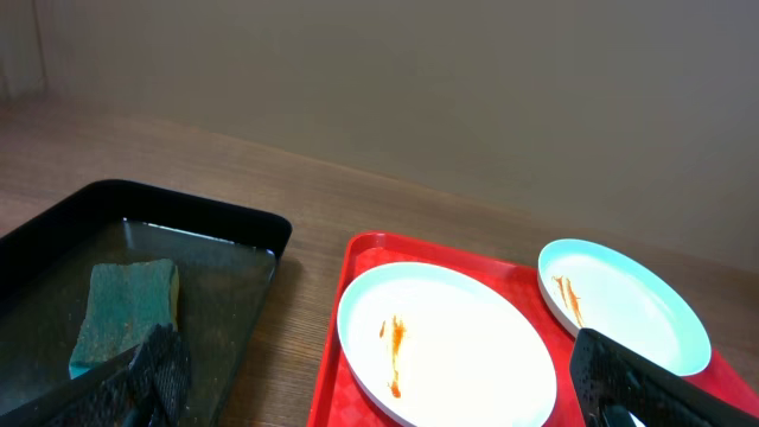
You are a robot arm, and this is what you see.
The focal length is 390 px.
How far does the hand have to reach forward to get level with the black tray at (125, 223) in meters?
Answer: 0.253
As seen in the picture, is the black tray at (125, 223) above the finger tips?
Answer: yes
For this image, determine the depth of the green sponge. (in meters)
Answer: 0.266
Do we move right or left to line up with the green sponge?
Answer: left
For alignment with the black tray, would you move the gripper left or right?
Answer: left
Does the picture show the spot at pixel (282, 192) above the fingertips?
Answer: yes
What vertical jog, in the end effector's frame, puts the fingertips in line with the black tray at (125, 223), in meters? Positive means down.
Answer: 0.097
